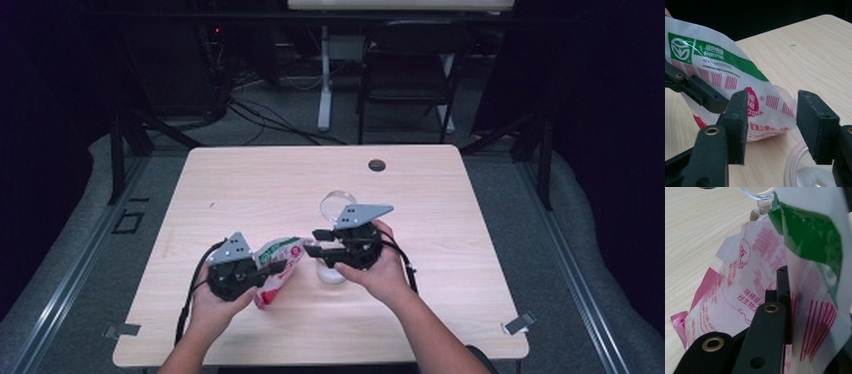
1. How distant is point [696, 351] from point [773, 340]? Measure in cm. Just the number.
2.5
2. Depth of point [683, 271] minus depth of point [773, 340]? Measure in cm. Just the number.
21.4
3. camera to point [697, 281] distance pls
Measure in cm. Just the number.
26.4
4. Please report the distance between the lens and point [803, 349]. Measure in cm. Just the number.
7.3
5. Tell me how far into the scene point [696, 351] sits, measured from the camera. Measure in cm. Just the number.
6.0
